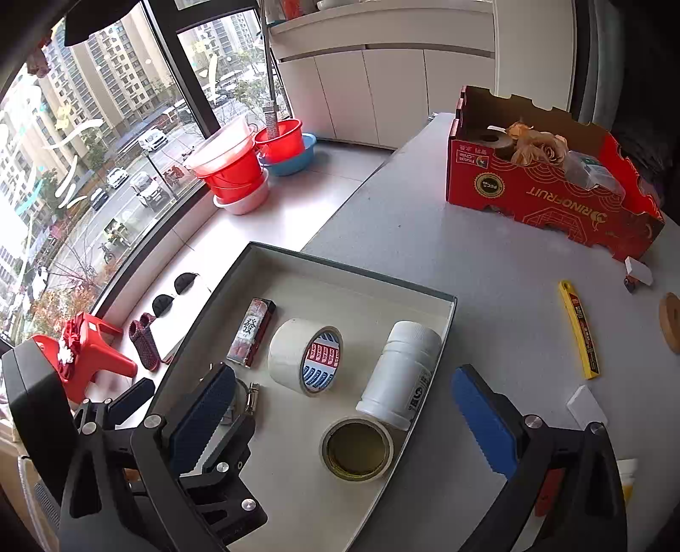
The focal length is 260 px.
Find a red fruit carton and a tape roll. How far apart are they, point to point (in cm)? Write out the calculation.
Red fruit carton: at (534, 194), depth ~ 20.8 cm
Tape roll: at (305, 349), depth ~ 15.6 cm
Gap across the image ~ 26.3 cm
Depth gap = 20.8 - 15.6 = 5.2 cm
Straight-line distance = sqrt(gap across the image**2 + depth gap**2) = sqrt(26.3**2 + 5.2**2) = 26.8 cm
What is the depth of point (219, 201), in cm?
118.9
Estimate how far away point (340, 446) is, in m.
0.171
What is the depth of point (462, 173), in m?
0.238
